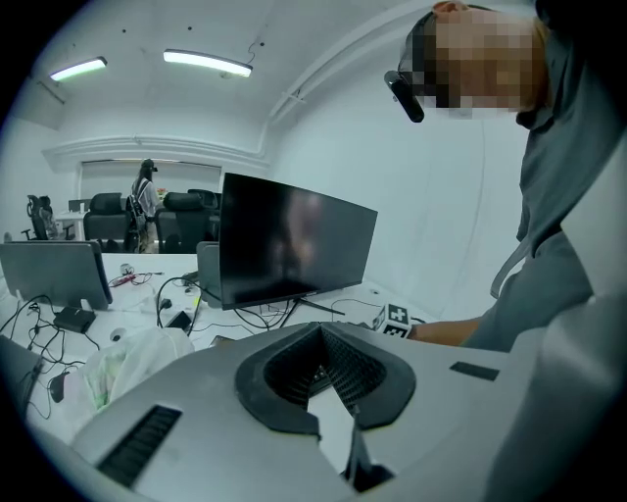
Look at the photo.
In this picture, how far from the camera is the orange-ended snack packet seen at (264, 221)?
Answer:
I can't find the orange-ended snack packet in this picture.
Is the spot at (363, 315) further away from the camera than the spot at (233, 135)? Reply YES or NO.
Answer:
NO
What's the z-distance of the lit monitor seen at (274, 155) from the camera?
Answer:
I don't see any lit monitor in this image.
